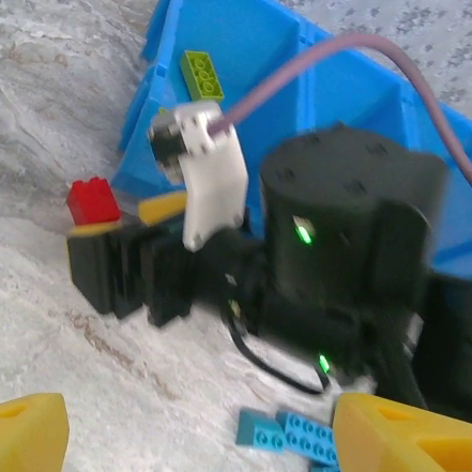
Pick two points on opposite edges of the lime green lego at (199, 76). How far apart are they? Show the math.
Actual size ≈ 3.8 cm
Edges: (185, 82), (214, 71)
Apparent size = √((214 − 185)² + (82 − 71)²) = 31 px
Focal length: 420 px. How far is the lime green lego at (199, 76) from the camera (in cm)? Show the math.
Distance = focal length × actual size / apparent size = 420 × 3.8 / 31 = 51.5 cm
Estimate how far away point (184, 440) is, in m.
0.36
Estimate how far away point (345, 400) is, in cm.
8.7
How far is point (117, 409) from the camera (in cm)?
34.5
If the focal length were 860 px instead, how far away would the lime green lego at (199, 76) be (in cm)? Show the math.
Distance = focal length × actual size / apparent size = 860 × 3.8 / 31 = 105.4 cm
